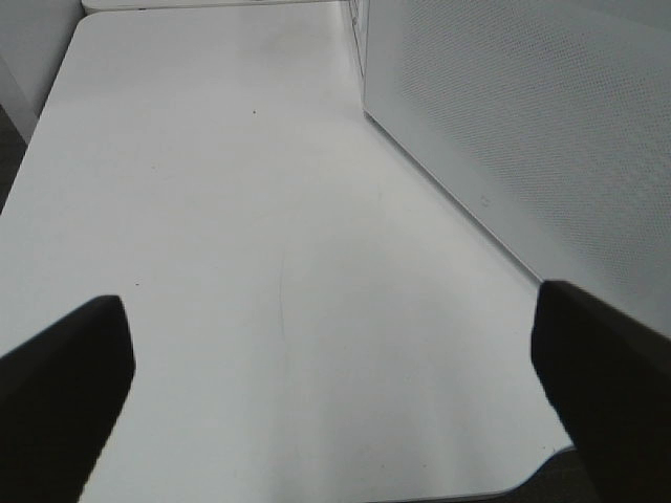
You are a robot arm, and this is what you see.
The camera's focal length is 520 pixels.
the microwave seen at (x=525, y=136)/the point at (x=90, y=373) closer to camera	the point at (x=90, y=373)
depth to the point at (x=210, y=314)	403 millimetres
the point at (x=228, y=156) camera depth	515 millimetres
distance camera to the point at (x=151, y=418)	354 millimetres
the point at (x=20, y=47) distance to camera	575 millimetres
